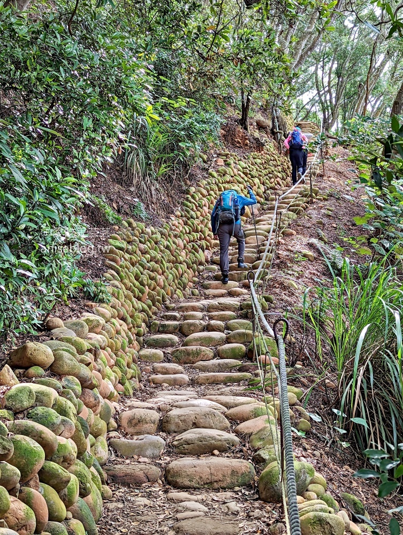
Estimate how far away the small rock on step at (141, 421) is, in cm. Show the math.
Endpoints: (119, 421), (159, 421)
Real span ≈ 34.6 cm
Span in the image = 159 - 119 = 40 px
Focal length ≈ 430 px
Depth = focal length · real span / span in the image = 430 · 34.6 / 40 = 371.9 cm
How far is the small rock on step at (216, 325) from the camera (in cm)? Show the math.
Endpoints: (206, 325), (224, 327)
Real span ≈ 24.0 cm
Span in the image = √((224 - 206)² + (327 - 325)²) = 18 px
Depth = focal length · real span / span in the image = 430 · 24.0 / 18 = 573.3 cm
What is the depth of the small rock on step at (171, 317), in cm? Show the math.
Endpoints: (161, 316), (180, 316)
Real span ≈ 27.2 cm
Span in the image = 180 - 161 = 19 px
Depth = focal length · real span / span in the image = 430 · 27.2 / 19 = 615.6 cm
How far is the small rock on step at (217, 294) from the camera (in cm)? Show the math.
Endpoints: (204, 293), (226, 293)
Real span ≈ 36.6 cm
Span in the image = 226 - 204 = 22 px
Depth = focal length · real span / span in the image = 430 · 36.6 / 22 = 715.4 cm
